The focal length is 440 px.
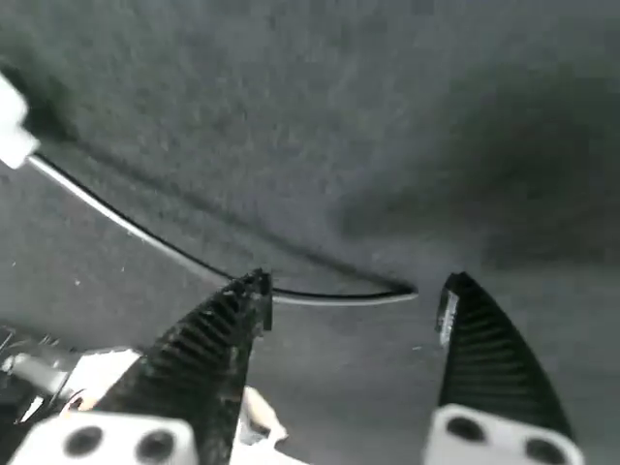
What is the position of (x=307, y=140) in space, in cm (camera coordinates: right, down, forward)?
(0.1, -2.3, 11.6)

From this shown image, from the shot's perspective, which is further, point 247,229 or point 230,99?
point 247,229

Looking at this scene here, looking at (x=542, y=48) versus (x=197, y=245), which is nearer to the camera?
(x=542, y=48)

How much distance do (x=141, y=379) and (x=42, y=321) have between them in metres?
0.198

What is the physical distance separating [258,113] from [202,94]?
15mm

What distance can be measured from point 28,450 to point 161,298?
12.7 centimetres

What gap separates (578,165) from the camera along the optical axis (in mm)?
102

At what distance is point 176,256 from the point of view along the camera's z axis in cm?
15.3

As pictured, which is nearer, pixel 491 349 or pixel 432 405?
pixel 491 349

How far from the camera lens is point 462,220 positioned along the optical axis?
0.400ft

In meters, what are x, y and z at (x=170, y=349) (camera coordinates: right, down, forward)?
(-0.029, 0.027, 0.096)

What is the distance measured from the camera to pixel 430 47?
92 millimetres

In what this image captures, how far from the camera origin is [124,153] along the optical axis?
13.6cm

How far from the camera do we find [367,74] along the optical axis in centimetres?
10.0

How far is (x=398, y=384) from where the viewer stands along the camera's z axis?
0.197 metres

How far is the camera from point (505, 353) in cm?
9.1

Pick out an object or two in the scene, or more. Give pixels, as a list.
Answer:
- thin cable (146, 233)
